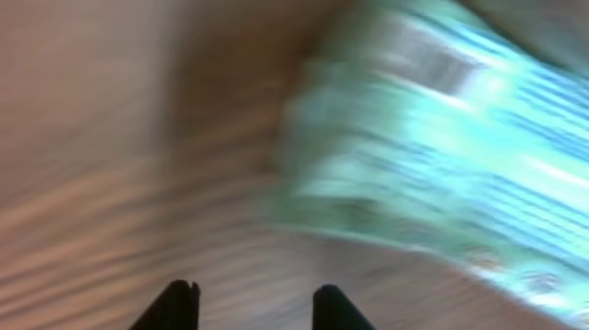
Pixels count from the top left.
L/R of the green packet w.r.t. gripper:
right
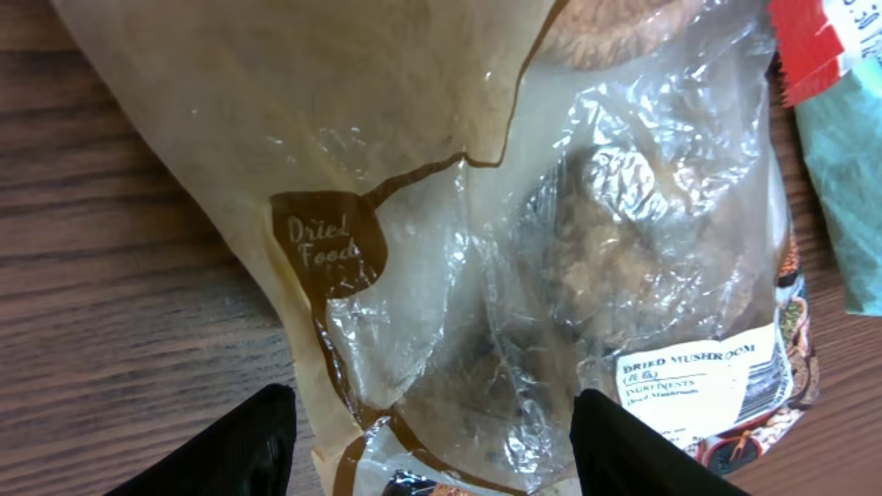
L/R of the bag located at (485, 188) w.r.t. gripper:
right
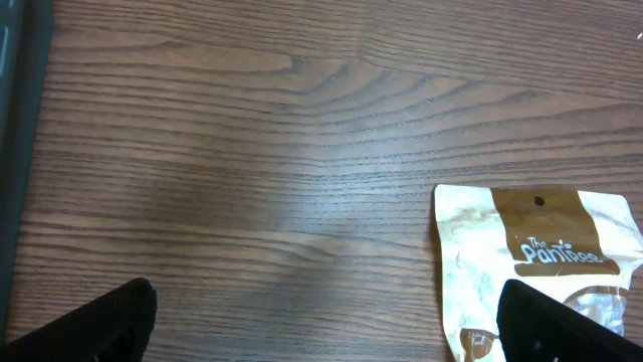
L/R of the bag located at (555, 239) w.r.t. gripper:
right
